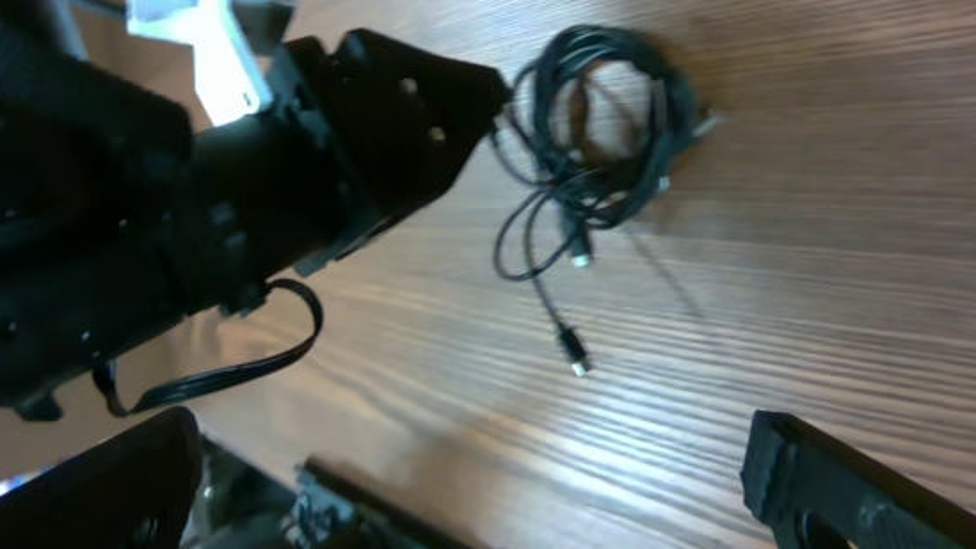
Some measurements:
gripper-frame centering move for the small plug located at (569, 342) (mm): right by 53 and down by 145
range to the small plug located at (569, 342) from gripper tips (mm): 277
